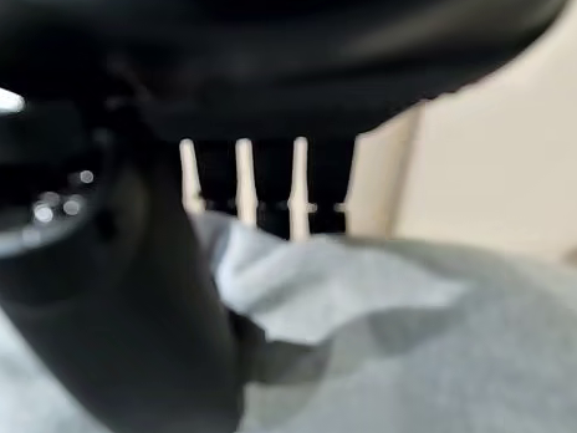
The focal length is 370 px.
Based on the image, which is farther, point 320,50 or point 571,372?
point 571,372

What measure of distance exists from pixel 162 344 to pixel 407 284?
0.219 ft

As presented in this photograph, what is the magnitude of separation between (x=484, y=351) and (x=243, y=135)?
76 mm

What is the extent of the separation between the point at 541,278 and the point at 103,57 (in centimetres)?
10.7

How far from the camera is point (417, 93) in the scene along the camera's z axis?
0.206 feet

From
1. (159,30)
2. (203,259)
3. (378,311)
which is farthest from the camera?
(378,311)

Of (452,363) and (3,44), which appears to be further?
(452,363)

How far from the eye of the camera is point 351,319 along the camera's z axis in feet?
0.333

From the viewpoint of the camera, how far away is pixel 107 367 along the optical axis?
61mm

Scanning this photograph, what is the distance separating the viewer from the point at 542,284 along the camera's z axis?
9.7 cm

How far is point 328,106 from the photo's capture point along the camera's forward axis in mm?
64

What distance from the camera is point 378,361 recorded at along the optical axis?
0.096m

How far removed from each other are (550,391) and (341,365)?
0.045 meters

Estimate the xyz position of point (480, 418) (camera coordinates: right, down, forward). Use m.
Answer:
(0.043, 0.045, 0.087)

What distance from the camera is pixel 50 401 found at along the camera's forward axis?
101 mm

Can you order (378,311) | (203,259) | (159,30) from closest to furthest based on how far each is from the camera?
1. (159,30)
2. (203,259)
3. (378,311)

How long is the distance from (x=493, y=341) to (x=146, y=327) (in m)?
0.080

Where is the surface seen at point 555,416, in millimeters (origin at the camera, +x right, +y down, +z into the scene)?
(57, 43, 84)

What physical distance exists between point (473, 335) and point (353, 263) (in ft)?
0.111

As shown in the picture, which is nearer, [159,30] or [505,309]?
[159,30]

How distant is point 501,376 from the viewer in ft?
0.295

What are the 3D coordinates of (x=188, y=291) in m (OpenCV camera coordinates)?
(-0.018, 0.013, 0.065)

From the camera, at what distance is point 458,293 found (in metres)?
0.099
